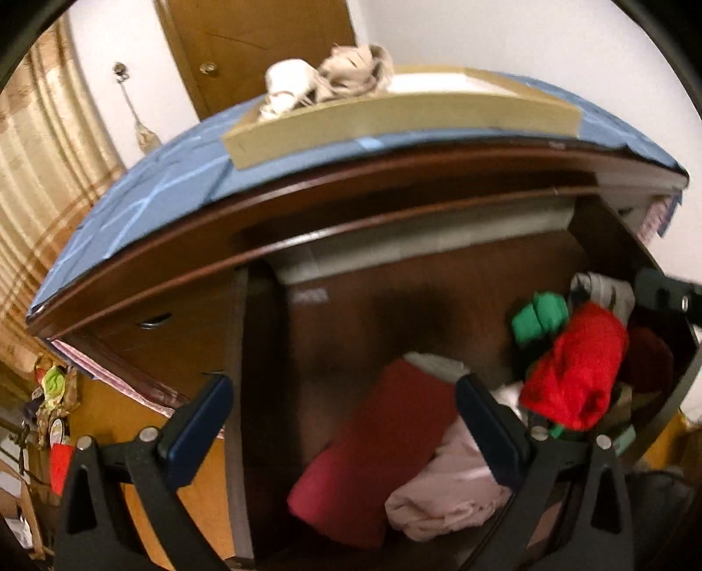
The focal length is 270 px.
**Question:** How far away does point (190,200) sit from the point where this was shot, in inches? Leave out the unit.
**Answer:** 6.1

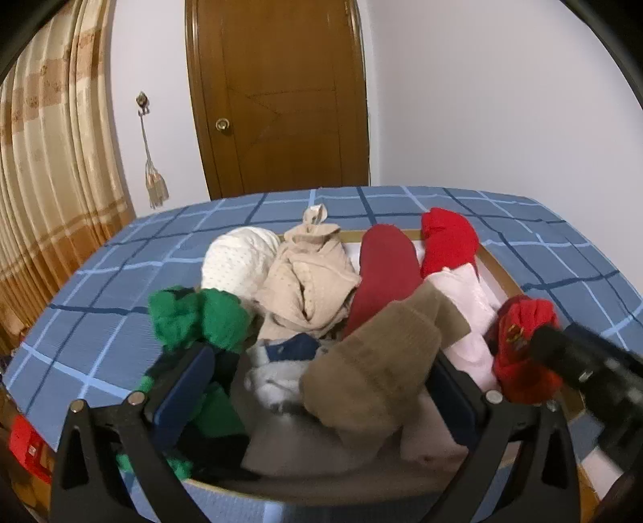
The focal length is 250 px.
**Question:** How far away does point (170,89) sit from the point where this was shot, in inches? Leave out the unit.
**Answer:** 29.5

